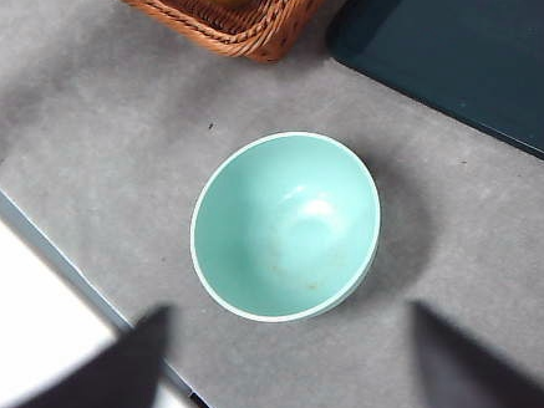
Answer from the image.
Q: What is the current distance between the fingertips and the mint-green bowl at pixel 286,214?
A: Approximately 26.9 cm
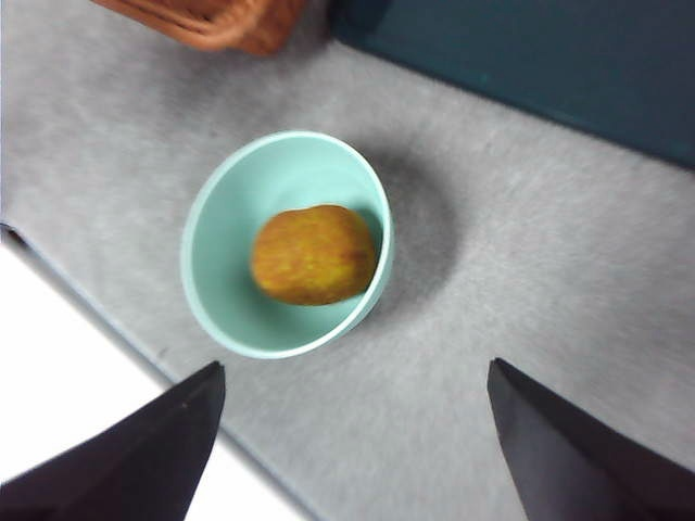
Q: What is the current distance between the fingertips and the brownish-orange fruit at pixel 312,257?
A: Approximately 13.8 cm
